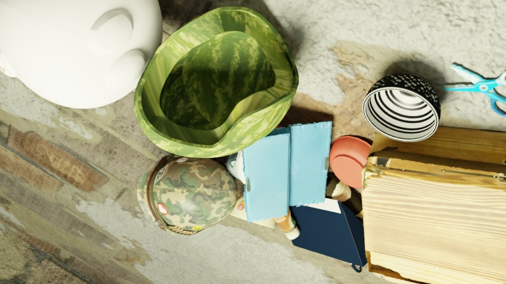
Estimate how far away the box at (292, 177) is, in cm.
109.5
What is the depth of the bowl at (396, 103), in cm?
89.5
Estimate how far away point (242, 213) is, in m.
1.318
